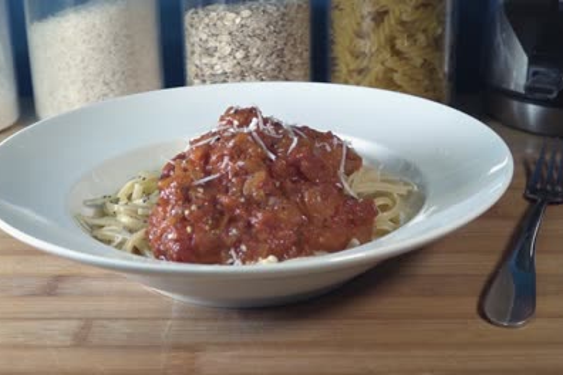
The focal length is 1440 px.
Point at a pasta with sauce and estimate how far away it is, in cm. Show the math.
Pixel: (145, 195)
Edges: (77, 218), (410, 183)
Span in the image = sqrt((410 - 77)**2 + (218 - 183)**2) = 335 px
Real span ~ 17.8 cm
Depth = focal length * real span / span in the image = 1440 * 17.8 / 335 = 76.5 cm
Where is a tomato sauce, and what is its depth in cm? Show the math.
Pixel: (259, 193)
Edges: (157, 205), (370, 199)
Span in the image = sqrt((370 - 157)**2 + (205 - 199)**2) = 213 px
Real span ~ 10.8 cm
Depth = focal length * real span / span in the image = 1440 * 10.8 / 213 = 73.0 cm
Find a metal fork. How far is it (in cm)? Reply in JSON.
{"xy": [521, 259], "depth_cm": 73.5}
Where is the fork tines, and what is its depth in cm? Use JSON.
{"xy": [555, 168], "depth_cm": 86.4}
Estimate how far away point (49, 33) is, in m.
0.972
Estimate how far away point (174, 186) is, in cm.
72.5
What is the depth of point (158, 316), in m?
0.697
